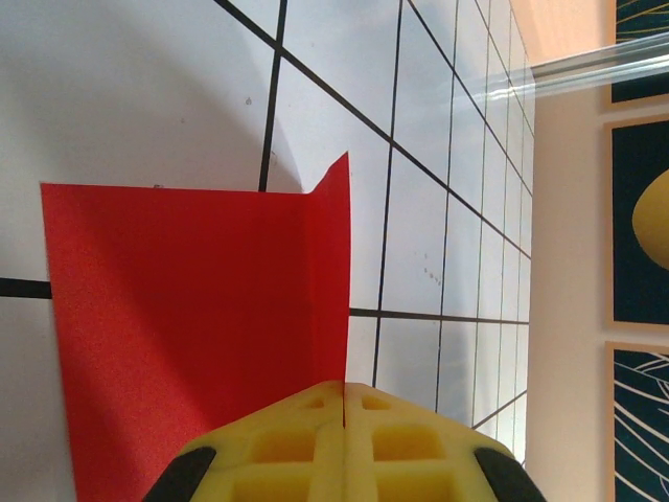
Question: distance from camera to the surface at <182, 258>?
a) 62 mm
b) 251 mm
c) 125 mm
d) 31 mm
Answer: c

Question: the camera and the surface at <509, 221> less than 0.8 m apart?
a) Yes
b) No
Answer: a

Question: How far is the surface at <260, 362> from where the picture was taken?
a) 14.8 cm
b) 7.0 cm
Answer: a

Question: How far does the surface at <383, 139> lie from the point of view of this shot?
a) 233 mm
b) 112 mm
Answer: a

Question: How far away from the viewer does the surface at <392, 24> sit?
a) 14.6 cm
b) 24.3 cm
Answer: b

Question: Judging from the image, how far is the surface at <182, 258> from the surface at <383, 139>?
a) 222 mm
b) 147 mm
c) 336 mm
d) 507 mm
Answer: b

